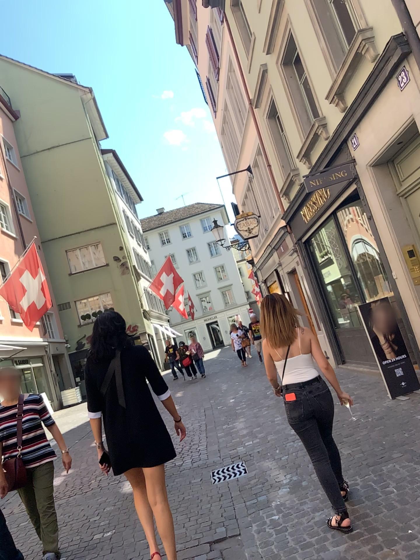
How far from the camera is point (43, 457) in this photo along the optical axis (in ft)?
12.1

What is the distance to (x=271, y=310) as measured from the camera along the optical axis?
3.22m

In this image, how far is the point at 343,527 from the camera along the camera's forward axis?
288 cm

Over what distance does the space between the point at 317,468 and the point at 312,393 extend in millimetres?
482

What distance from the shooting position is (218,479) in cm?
452

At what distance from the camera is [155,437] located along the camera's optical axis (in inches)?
112

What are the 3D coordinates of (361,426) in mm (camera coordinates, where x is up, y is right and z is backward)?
(-1541, 1562, -4875)

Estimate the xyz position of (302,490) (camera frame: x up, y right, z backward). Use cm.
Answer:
(-170, 73, -376)

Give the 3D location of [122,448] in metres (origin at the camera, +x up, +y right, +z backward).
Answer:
(-1.04, -0.54, -2.87)

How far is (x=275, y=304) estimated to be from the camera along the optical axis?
127 inches

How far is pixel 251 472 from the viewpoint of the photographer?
4.47m

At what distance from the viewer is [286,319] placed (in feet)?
10.5

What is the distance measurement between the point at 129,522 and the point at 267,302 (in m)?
2.48

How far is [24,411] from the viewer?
12.3ft

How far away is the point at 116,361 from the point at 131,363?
10 cm

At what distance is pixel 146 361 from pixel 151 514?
3.19 ft

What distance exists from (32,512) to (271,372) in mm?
2250
